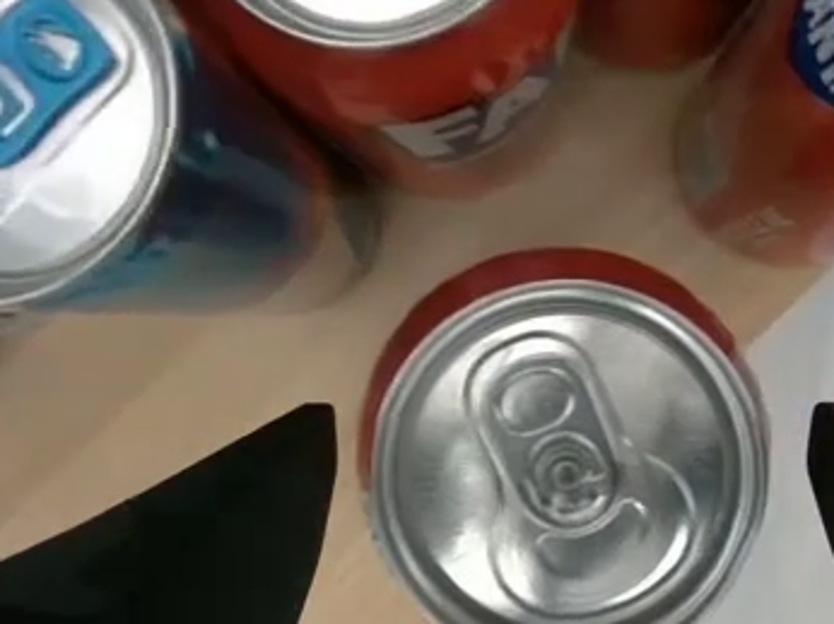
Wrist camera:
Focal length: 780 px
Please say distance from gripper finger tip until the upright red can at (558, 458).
1.4 cm
